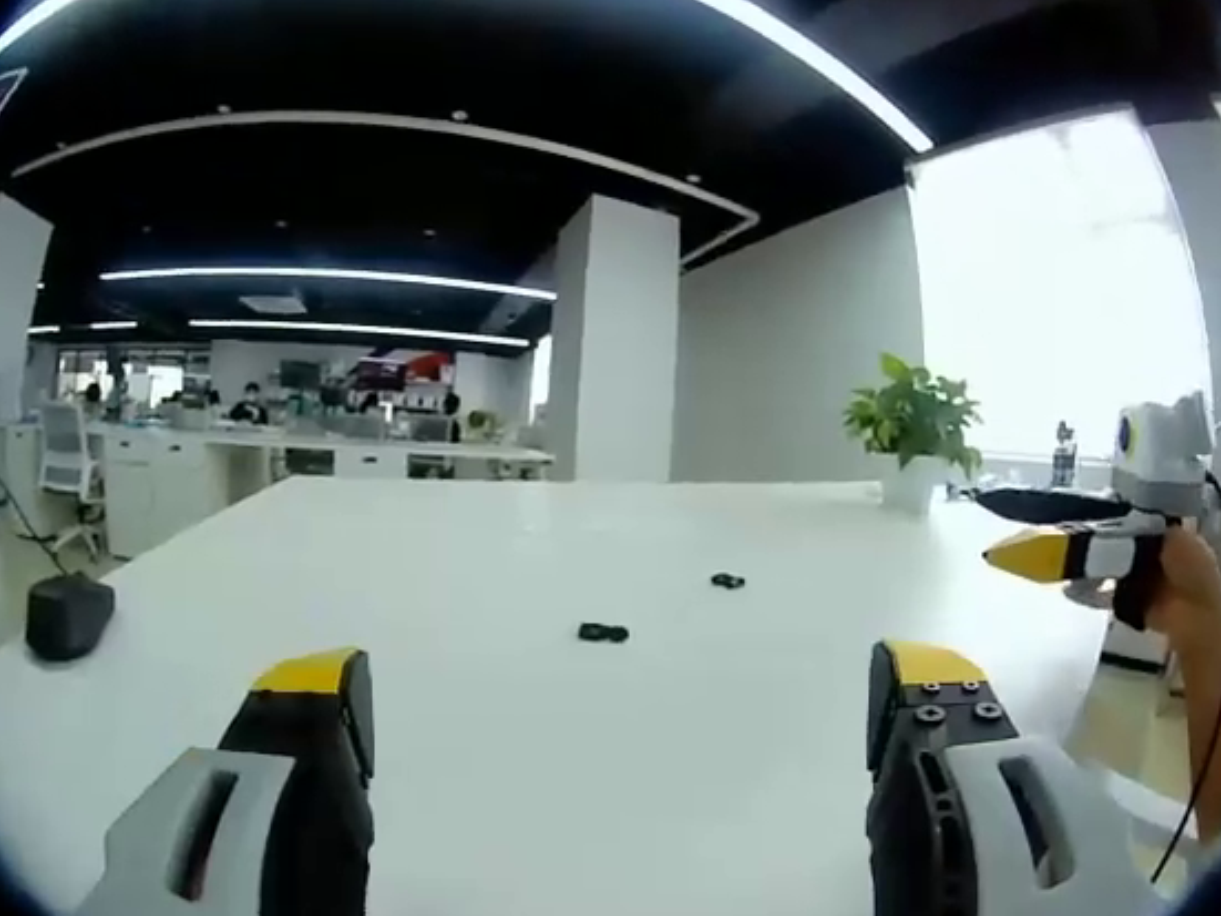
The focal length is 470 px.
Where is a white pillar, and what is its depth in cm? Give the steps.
Position in the image: (617, 253)
Edges: (555, 336), (674, 343)
Span in pixels = √((674 − 555)² + (343 − 336)²) = 119 px
True span ≈ 88.7 cm
Depth = focal length × true span / span in pixels = 470 × 88.7 / 119 = 350.3 cm
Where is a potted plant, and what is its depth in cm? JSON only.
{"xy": [911, 420], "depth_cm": 91.3}
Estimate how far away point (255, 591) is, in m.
0.284
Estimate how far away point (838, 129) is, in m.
2.035
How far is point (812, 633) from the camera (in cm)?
29.5
